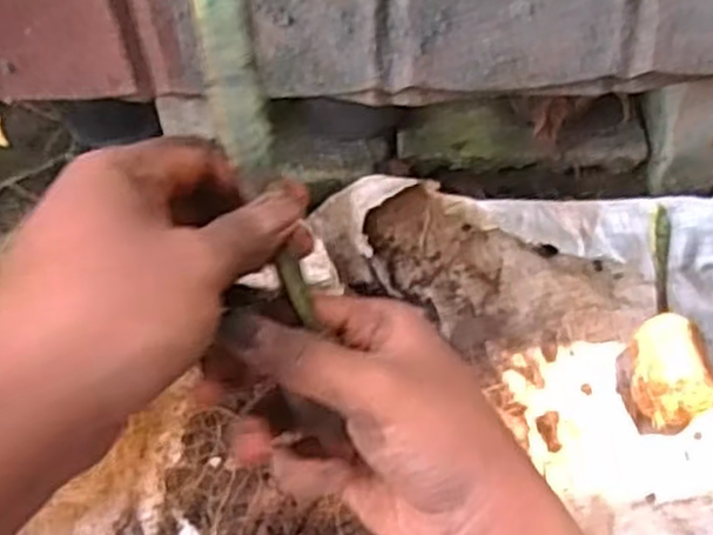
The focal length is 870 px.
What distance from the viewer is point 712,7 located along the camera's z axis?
2.247 ft

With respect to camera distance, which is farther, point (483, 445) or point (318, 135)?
point (318, 135)

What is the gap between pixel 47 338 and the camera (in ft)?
0.812

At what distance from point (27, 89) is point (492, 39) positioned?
380 millimetres

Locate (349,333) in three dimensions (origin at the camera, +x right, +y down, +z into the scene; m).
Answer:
(-0.002, 0.028, 0.368)

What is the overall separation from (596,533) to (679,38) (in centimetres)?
42.6

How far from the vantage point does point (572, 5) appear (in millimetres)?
680

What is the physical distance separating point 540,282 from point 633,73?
0.249m

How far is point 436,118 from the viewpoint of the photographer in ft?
3.209

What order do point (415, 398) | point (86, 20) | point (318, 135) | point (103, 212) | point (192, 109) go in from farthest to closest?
point (318, 135) > point (192, 109) > point (86, 20) > point (415, 398) > point (103, 212)

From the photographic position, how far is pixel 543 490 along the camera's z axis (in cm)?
32.9

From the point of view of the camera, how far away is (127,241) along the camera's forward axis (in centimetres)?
27.3

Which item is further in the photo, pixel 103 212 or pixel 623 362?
pixel 623 362

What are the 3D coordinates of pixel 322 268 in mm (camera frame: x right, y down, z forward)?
(-32, 2, 856)

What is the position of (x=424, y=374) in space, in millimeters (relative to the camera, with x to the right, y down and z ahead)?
(27, 42, 340)

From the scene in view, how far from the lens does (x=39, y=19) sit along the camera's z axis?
0.684 m

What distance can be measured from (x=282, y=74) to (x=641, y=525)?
0.498 metres

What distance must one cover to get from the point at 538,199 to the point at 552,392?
0.793 ft

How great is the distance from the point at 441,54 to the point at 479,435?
43.8 cm

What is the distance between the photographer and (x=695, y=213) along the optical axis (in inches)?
36.88

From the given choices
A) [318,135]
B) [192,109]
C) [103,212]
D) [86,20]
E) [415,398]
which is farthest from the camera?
[318,135]

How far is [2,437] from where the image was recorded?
234 mm

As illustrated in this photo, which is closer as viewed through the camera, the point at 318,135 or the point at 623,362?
the point at 623,362
